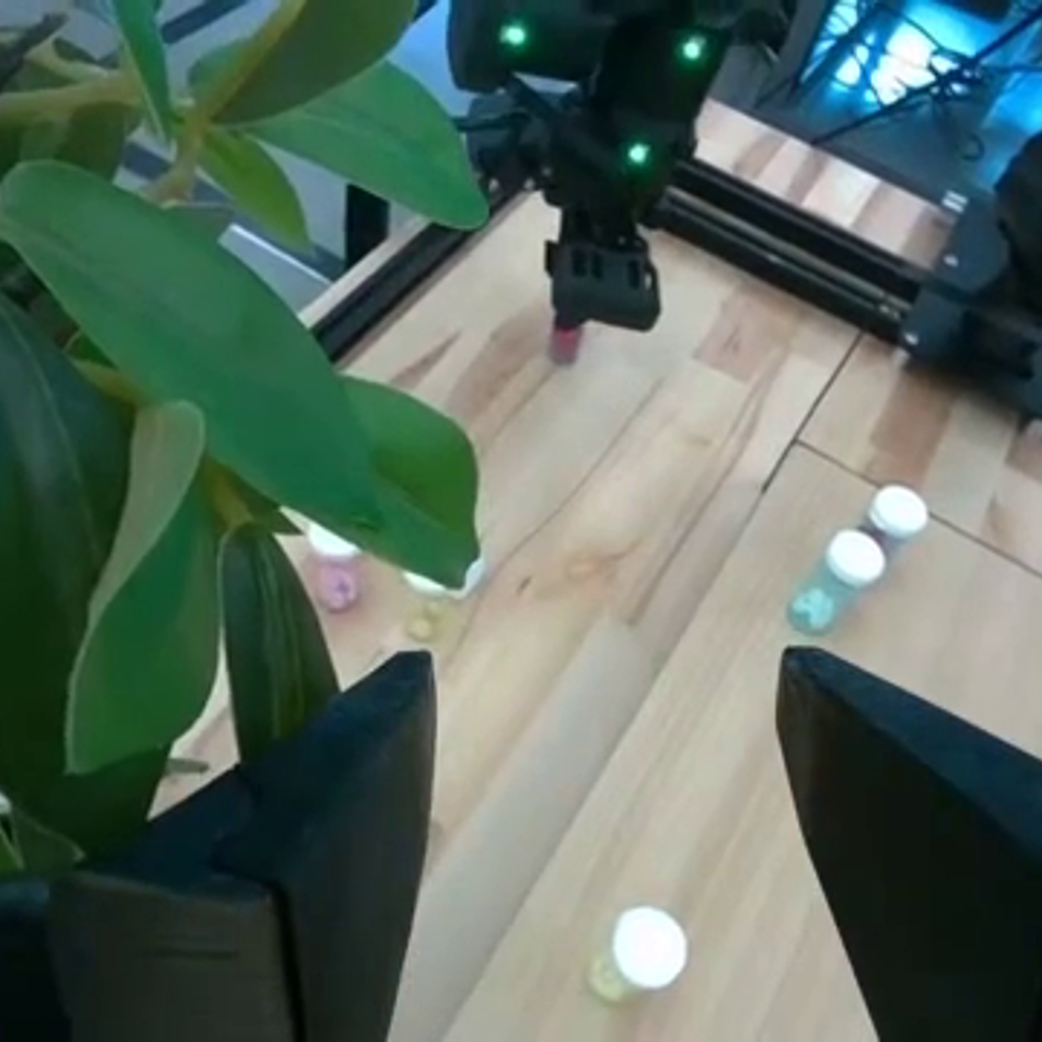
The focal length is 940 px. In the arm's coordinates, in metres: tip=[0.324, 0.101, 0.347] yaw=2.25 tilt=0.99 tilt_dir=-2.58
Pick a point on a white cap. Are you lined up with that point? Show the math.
White cap: at (649, 939)
Spot straight below the gripper: below the picture
Error right in the picture ≈ 0.077 m
Error up in the picture ≈ 0.029 m
Picture right, in the arm's axes = (cos(yaw), sin(yaw)) = (cos(2.25), sin(2.25)) = (-0.628, 0.778)
Picture up, in the arm's axes = (-sin(yaw), cos(yaw)) = (-0.778, -0.628)
Move = error right × picture right + error up × picture up = 0.077 × (-0.628, 0.778) + 0.029 × (-0.778, -0.628) = (-0.071, 0.042) m
Goal = tip + move = (0.324, 0.101) + (-0.071, 0.042) = (0.253, 0.143) m
Distance to move = √((-0.071)² + 0.042²) = 0.082 m
Lined up (within 0.02 m)? 0.082 ≥ 0.02, so no
